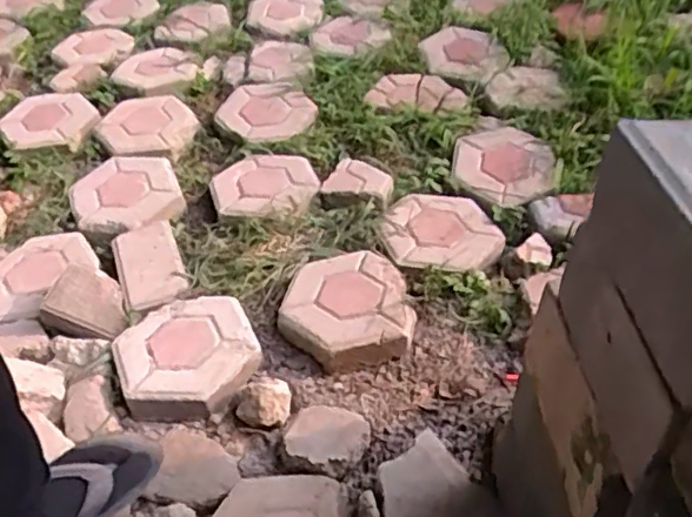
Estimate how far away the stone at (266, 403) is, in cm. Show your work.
Endpoints: (236, 403), (291, 403)
Actual span ≈ 7.5 cm
Span in the image = 291 − 236 = 55 px
Focal length ≈ 660 px
Depth = focal length × actual span ÷ span in the image = 660 × 7.5 ÷ 55 = 90.0 cm
